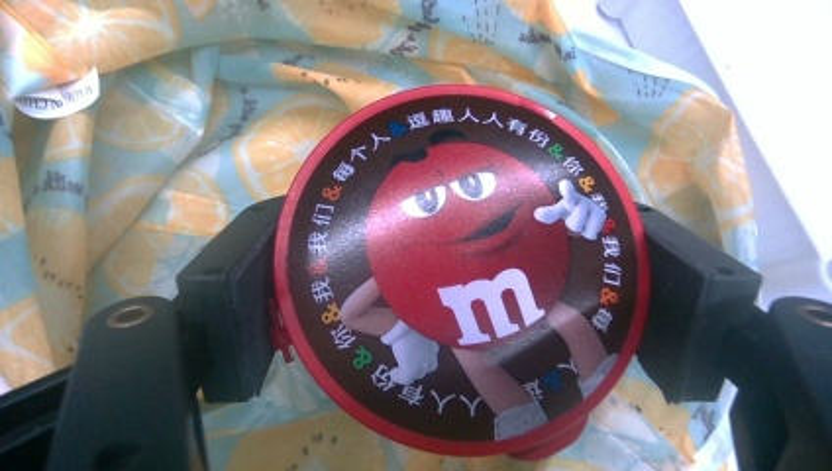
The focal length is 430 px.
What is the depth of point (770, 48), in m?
0.255
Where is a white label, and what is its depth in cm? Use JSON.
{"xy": [57, 93], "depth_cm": 11.1}
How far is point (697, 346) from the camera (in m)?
0.072
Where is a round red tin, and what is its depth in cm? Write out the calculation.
Position in the image: (462, 265)
Edge pixels: (277, 256), (647, 283)
Size in the image = √((647 - 277)² + (283 - 256)²) = 371 px
Physical size ≈ 7.0 cm
Depth = focal length × physical size / size in the image = 430 × 7.0 / 371 = 8.1 cm
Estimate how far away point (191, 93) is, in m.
0.145
